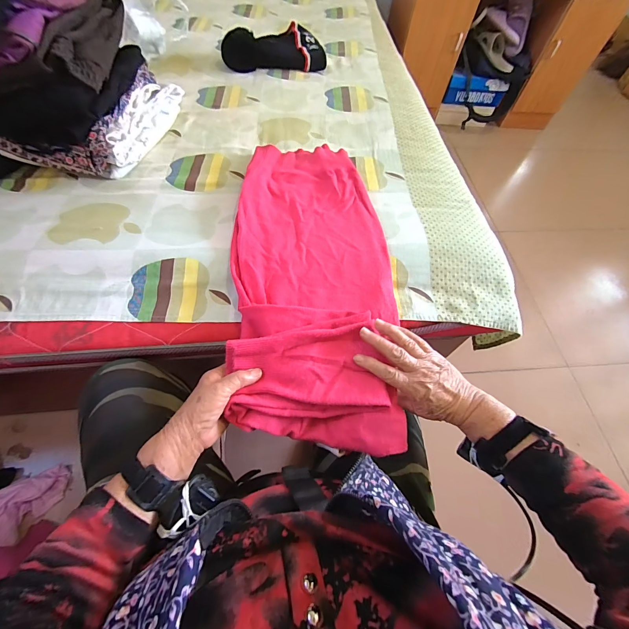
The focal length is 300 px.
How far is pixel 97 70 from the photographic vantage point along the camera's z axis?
1.656ft

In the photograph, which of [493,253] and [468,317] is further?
[493,253]

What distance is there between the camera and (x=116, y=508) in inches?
11.80

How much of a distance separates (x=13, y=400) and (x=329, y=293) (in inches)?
37.63

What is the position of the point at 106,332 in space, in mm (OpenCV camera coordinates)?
(-301, 26, 438)

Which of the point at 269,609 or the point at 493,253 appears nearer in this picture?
the point at 269,609

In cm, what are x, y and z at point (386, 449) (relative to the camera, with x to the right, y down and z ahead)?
(9.1, 17.1, 38.3)

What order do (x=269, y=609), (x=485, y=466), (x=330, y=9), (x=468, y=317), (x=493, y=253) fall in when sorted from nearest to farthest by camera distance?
1. (x=269, y=609)
2. (x=485, y=466)
3. (x=468, y=317)
4. (x=493, y=253)
5. (x=330, y=9)

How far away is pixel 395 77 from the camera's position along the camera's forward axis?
0.83 metres

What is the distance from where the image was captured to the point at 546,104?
1.56 m

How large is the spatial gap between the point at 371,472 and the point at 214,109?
0.83 m

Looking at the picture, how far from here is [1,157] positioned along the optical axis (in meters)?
0.58

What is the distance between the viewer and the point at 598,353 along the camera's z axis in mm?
1048

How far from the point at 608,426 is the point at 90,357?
1251 millimetres

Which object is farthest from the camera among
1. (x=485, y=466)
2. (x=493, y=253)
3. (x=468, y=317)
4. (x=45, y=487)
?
(x=45, y=487)

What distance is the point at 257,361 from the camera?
16.00 inches

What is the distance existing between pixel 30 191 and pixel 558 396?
1384mm

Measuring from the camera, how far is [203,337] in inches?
17.36

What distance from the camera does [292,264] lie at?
18.97 inches

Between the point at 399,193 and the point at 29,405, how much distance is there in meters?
1.10

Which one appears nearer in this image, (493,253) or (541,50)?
(493,253)

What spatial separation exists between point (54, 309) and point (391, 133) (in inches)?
29.34

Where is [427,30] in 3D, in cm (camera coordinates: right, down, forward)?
(49.1, -122.9, 130.8)
